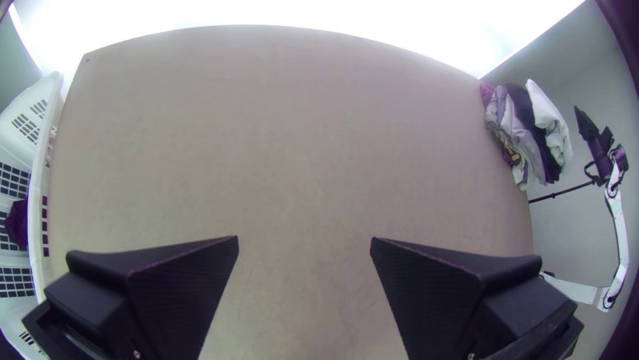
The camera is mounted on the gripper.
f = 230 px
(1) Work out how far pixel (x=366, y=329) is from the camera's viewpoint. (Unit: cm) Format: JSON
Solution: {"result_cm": 26.6}
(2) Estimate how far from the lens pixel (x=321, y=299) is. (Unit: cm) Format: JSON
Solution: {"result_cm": 26.1}
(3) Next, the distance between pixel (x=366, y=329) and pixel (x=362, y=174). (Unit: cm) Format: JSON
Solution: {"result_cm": 22.4}
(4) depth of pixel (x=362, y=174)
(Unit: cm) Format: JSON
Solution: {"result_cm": 32.1}
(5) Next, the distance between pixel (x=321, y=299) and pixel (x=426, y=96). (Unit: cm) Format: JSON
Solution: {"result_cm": 44.3}
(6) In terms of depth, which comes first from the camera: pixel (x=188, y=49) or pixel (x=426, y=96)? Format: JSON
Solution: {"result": "pixel (x=188, y=49)"}
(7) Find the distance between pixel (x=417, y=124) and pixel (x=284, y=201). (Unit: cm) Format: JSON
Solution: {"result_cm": 29.4}
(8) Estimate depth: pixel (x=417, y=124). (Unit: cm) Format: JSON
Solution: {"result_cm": 38.6}
